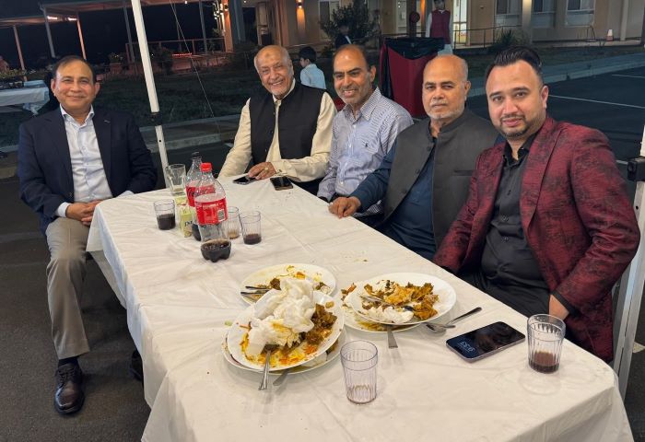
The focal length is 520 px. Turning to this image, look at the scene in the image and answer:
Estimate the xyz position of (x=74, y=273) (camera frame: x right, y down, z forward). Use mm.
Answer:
(-1190, 249, 2490)

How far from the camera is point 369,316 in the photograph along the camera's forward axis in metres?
1.31

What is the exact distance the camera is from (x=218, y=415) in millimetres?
1051

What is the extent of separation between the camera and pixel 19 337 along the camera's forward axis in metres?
2.93

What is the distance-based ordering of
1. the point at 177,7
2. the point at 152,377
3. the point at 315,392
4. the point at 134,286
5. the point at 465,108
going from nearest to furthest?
the point at 315,392 < the point at 152,377 < the point at 134,286 < the point at 465,108 < the point at 177,7

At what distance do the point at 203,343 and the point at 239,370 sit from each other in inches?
6.8

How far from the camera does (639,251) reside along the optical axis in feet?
5.85

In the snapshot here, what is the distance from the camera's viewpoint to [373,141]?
2.85 meters

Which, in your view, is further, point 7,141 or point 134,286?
point 7,141

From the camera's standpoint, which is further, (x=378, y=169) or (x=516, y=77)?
(x=378, y=169)

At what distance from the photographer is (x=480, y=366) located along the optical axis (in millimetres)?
1135

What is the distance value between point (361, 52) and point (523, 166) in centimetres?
151

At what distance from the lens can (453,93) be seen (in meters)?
2.33

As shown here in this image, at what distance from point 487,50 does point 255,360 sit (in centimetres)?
434

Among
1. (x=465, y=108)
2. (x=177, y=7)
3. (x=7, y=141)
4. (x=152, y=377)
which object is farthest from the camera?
(x=7, y=141)

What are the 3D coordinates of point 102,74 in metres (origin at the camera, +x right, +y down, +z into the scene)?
(-2.96, -1.98, 7.00)

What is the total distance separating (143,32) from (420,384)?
118 inches

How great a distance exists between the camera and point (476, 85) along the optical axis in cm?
293

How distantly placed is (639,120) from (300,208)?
5.26 metres

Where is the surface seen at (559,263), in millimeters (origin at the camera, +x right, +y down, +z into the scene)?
(767, 139, 1680)

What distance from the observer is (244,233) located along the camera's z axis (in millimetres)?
2004

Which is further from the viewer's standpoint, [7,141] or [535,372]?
[7,141]

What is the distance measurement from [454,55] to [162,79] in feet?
17.0
